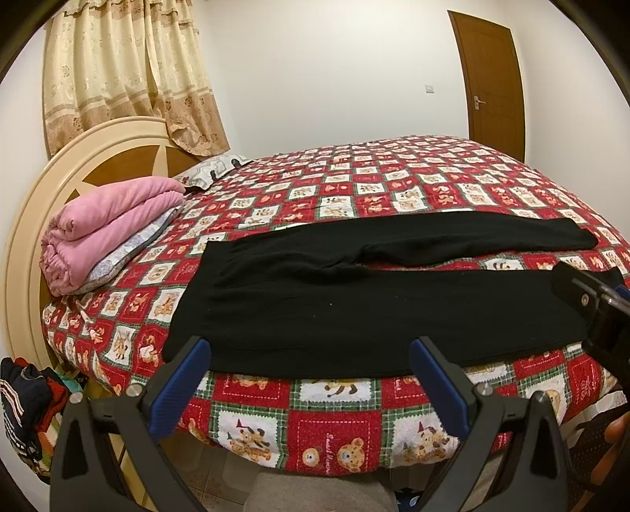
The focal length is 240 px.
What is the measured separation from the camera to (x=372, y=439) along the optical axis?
0.589 feet

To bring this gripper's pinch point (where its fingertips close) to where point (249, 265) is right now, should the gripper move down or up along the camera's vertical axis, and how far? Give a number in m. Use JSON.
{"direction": "up", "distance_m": 0.040}

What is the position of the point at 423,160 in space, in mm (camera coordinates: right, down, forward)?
(448, -419, 790)

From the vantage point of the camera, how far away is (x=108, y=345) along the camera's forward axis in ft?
1.048

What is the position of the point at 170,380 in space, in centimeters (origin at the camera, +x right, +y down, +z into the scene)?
(-5.2, 4.2, 7.3)

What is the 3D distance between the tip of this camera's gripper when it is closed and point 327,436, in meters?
0.142

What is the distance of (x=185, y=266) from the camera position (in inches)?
17.71

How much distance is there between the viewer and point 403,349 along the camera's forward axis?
0.229 m

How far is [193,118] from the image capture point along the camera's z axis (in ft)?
4.342

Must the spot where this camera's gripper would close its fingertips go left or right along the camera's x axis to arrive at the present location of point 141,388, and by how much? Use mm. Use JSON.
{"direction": "left", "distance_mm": 60}

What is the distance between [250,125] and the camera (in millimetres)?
2057

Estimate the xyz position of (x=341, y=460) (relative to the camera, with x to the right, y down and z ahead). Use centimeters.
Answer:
(3.2, 18.5, 17.8)

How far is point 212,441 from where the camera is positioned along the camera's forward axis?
0.212 metres

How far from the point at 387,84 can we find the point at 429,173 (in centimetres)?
185.8

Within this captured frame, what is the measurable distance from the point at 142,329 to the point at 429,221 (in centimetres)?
53.7

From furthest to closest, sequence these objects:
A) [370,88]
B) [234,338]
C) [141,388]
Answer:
1. [370,88]
2. [234,338]
3. [141,388]

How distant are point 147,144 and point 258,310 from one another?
1.268 m

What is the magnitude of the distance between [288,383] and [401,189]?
1.839 ft

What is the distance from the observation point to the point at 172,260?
48.7 centimetres

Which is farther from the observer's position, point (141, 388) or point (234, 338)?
point (234, 338)

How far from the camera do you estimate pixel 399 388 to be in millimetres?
205

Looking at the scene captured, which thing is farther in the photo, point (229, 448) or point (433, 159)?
point (433, 159)

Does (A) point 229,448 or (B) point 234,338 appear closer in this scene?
(A) point 229,448

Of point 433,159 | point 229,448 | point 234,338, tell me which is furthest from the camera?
point 433,159

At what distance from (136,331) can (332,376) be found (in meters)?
0.338

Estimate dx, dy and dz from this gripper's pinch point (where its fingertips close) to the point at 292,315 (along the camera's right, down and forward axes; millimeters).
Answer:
(-19, 22, 161)

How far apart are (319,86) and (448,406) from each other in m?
2.474
